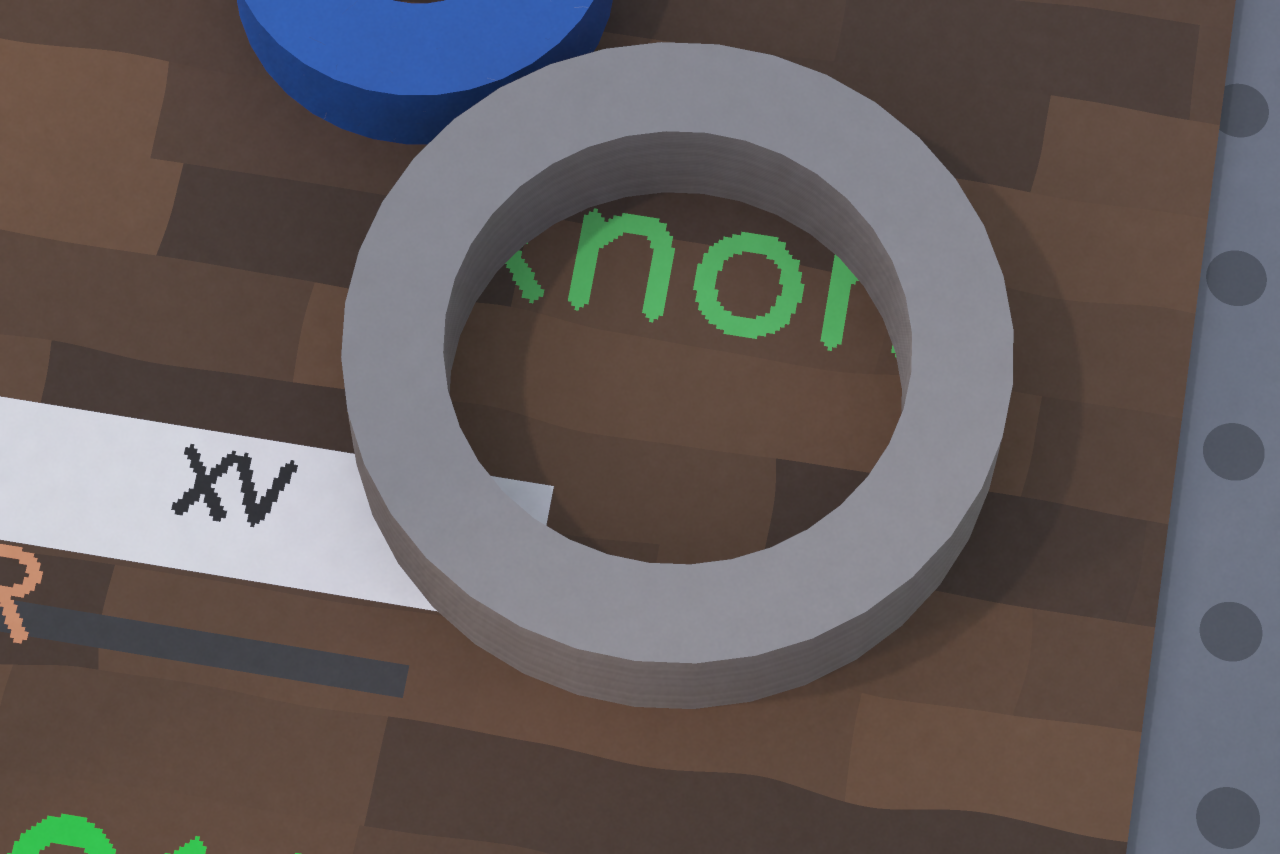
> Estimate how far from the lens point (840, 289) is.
The distance between the camera and point (840, 289) comes out to 67 cm.
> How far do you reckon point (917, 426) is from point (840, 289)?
Between point (917, 426) and point (840, 289), the distance is 4 cm.
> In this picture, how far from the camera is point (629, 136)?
Along the camera's viewing axis, point (629, 136) is 65 cm out.
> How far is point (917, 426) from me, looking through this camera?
The distance from the camera to point (917, 426) is 63 cm.
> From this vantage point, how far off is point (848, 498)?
The estimated depth of point (848, 498) from the camera is 63 cm.
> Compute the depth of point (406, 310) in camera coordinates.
The picture puts point (406, 310) at a depth of 64 cm.
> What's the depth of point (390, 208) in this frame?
From the lens, point (390, 208) is about 65 cm away.
